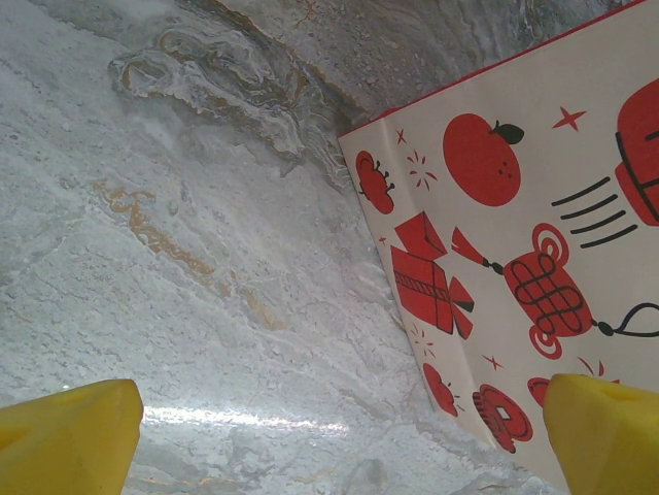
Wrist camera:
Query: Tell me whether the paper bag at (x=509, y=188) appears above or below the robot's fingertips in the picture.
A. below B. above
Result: B
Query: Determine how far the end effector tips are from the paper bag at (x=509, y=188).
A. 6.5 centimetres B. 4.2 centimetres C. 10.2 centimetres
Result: C
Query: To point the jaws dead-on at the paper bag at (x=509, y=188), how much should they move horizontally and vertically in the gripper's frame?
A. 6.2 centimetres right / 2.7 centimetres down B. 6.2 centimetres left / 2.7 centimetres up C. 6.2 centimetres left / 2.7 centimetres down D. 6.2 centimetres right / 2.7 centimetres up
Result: D
